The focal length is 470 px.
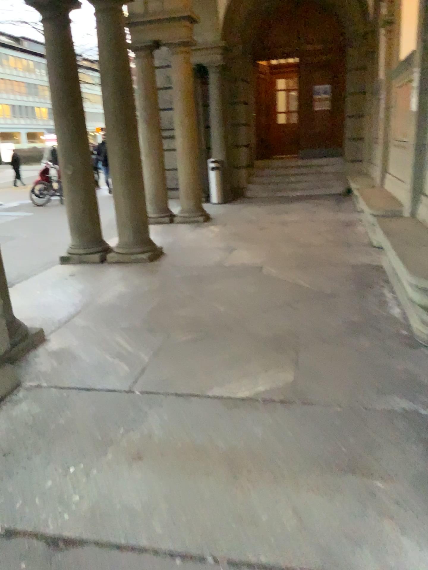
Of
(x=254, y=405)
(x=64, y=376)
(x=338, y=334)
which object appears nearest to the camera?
(x=254, y=405)

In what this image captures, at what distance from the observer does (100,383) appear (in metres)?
2.97

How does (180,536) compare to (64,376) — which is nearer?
(180,536)

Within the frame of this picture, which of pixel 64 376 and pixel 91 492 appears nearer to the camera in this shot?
pixel 91 492

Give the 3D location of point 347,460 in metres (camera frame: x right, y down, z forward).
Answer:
(0.61, 0.83, 2.16)

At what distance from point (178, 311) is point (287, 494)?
2.26 m

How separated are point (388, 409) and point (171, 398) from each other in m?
1.19

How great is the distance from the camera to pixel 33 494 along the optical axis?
2068mm

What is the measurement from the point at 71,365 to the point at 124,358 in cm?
36

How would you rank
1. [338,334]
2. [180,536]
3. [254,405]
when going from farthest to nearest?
[338,334] > [254,405] > [180,536]

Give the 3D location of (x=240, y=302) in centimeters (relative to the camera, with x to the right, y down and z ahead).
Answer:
(24, 21, 418)

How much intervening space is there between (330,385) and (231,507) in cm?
108

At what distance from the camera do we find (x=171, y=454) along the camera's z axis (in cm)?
228

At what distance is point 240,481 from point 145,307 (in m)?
2.36

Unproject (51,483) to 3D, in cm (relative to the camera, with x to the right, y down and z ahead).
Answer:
(-73, 92, 213)

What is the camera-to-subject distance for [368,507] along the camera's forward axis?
189cm

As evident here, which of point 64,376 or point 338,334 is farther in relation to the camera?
point 338,334

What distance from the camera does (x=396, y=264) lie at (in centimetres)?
354

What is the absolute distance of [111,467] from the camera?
221 centimetres

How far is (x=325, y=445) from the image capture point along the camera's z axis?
227cm

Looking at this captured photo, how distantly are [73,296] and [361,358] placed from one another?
284cm

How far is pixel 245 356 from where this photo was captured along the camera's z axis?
10.5ft

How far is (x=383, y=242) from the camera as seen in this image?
407cm
